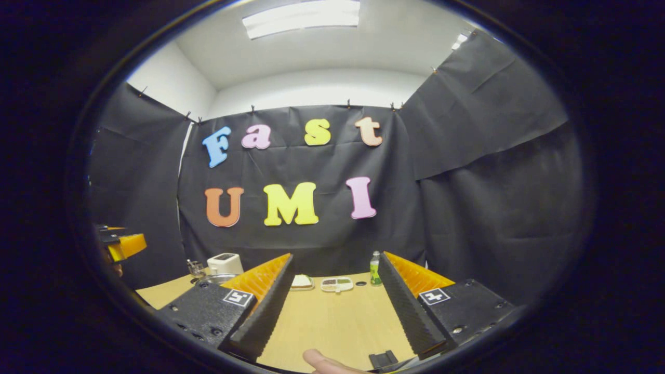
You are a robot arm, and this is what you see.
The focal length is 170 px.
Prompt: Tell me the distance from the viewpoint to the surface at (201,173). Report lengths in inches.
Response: 38.4 in

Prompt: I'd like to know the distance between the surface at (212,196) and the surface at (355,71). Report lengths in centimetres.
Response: 244.6 cm

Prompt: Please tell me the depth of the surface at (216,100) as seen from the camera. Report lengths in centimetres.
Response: 160.1 cm

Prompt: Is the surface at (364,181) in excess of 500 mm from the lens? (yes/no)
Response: yes

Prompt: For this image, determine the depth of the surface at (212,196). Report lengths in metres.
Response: 0.961 m

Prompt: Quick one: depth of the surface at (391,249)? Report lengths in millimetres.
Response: 1006 mm

